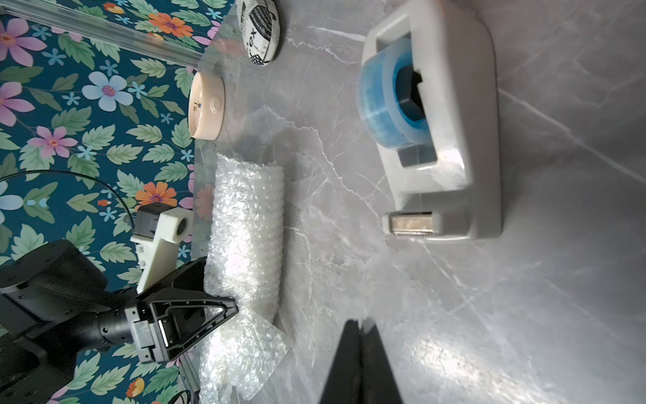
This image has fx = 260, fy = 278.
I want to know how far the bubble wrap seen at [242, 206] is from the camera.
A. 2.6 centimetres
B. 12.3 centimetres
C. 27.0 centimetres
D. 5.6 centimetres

C

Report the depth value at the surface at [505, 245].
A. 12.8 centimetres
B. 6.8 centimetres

A

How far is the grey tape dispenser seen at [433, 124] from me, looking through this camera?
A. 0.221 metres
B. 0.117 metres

B

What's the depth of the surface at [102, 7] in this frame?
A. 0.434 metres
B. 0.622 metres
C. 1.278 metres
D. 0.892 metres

B

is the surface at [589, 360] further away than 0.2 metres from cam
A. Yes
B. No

B

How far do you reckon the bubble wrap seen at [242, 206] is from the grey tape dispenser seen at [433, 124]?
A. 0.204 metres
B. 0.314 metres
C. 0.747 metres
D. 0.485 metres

A

